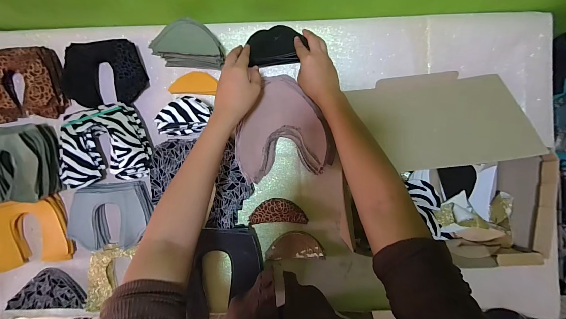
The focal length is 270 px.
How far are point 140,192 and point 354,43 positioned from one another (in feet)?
1.750

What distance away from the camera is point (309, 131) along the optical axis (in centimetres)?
51.6

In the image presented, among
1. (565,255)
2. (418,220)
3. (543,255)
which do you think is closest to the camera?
(418,220)

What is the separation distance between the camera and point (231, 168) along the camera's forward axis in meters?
0.531

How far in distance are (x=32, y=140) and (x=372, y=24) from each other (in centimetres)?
71.0

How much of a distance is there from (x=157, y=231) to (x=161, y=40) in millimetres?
344

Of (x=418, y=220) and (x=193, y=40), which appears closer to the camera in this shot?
(x=418, y=220)

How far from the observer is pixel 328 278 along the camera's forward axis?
21.75 inches

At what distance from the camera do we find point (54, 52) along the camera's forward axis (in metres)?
0.544

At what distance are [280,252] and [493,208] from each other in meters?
0.435

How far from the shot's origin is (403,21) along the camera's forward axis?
0.558 metres

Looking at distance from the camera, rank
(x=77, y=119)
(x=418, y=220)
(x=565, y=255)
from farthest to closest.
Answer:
(x=565, y=255) > (x=77, y=119) > (x=418, y=220)

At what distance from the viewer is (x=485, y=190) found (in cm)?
54.4

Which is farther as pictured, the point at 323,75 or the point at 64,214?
the point at 64,214

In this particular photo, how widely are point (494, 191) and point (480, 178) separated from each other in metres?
0.038

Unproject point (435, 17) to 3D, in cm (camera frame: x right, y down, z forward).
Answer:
(30.9, -28.8, 54.8)

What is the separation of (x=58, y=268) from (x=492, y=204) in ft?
2.953

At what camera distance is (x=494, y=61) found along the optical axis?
0.542 m

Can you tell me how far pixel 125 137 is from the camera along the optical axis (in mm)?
507

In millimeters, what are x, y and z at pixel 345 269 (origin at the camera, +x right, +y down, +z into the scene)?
(127, 225, 551)

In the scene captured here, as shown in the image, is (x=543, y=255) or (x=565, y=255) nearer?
(x=543, y=255)

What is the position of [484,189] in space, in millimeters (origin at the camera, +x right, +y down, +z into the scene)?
(403, 61, 544)

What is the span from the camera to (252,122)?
0.510m
